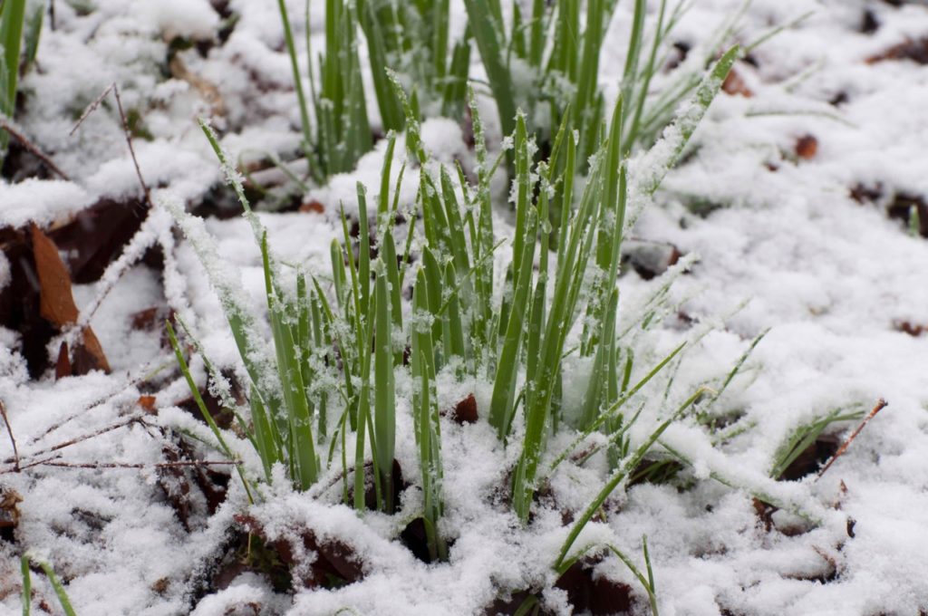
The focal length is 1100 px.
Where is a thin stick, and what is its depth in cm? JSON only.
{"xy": [131, 465], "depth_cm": 36.4}
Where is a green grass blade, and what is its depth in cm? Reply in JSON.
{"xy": [291, 383], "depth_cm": 35.1}
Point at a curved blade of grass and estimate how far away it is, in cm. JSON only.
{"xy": [384, 389], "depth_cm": 35.3}
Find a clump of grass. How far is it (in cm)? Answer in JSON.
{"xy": [450, 318], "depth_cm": 39.1}
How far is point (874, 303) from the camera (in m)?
0.530
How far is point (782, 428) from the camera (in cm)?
41.5
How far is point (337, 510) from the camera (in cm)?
36.1
